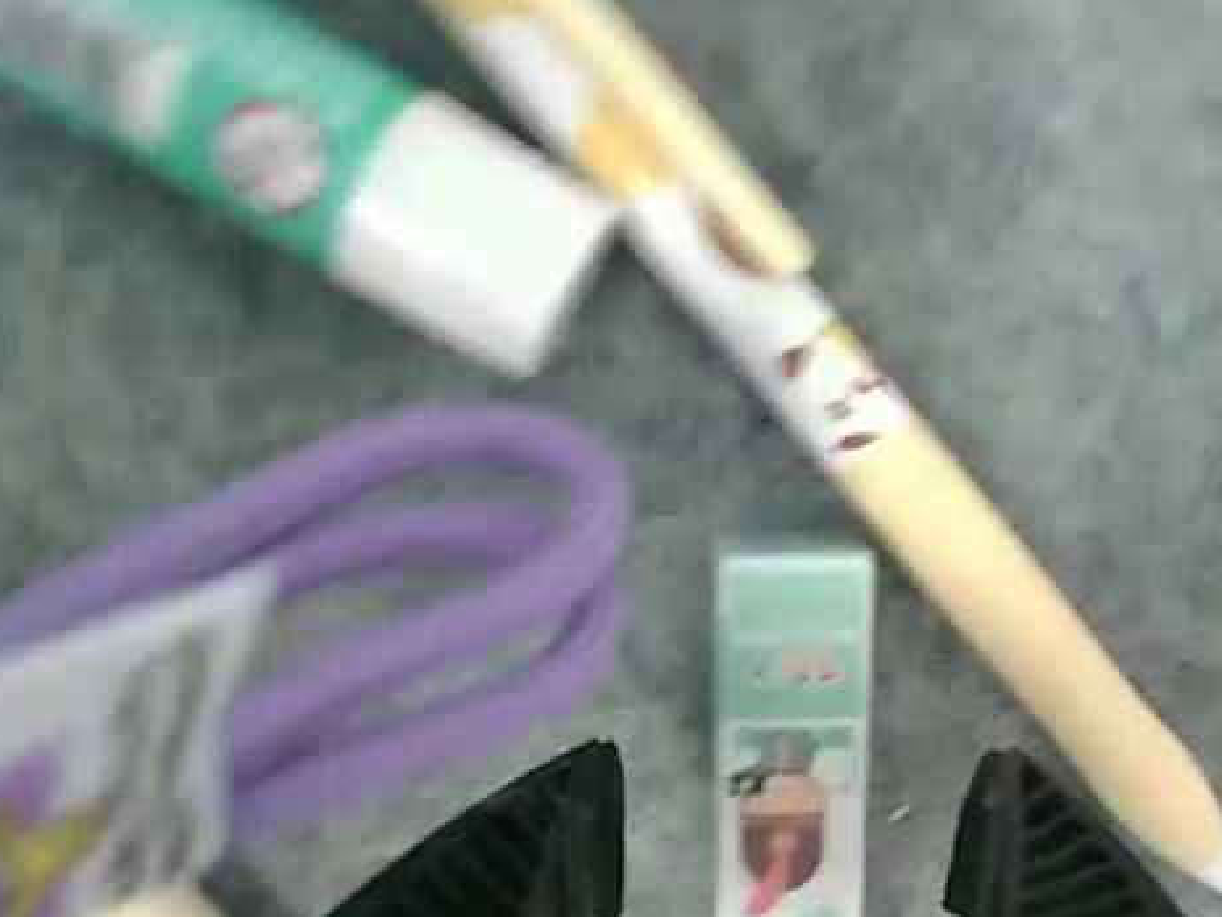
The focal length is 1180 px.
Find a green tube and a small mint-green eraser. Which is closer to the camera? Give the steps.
Green tube: at (201, 101), depth ≈ 10.8 cm
Small mint-green eraser: at (796, 865), depth ≈ 13.8 cm
Compare the depths: 10.8 < 13.8
Answer: green tube
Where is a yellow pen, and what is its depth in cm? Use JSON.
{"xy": [909, 459], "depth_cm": 12.6}
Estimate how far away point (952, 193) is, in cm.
12.8
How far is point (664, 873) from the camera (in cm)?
14.6
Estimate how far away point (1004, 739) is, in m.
0.14
